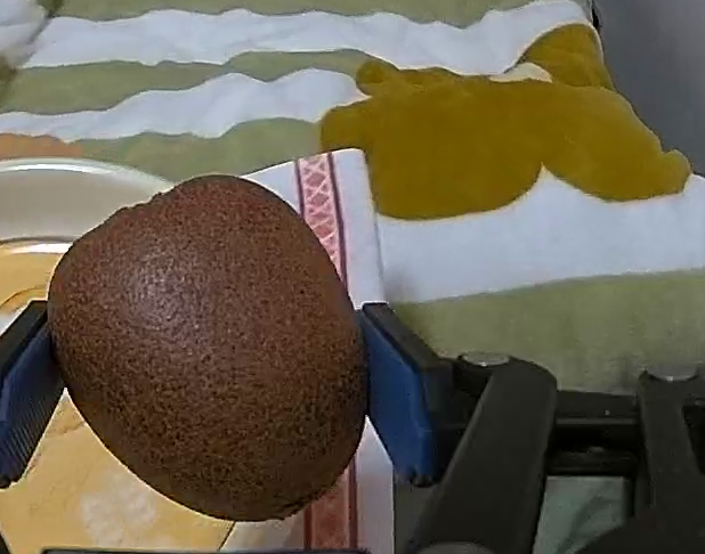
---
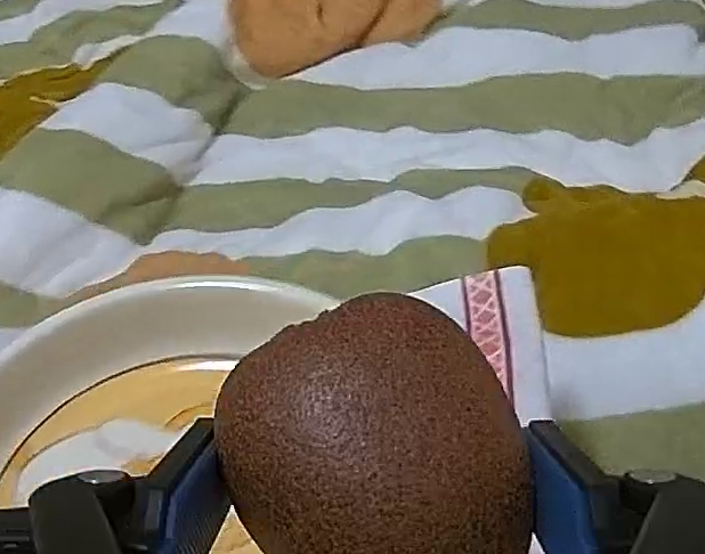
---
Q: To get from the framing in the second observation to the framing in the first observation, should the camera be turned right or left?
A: right
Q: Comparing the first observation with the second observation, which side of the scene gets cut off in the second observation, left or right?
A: right
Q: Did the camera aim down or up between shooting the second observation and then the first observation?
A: down
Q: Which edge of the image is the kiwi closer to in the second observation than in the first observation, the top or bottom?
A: bottom
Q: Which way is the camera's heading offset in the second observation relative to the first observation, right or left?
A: left
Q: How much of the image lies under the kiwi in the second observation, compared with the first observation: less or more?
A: less
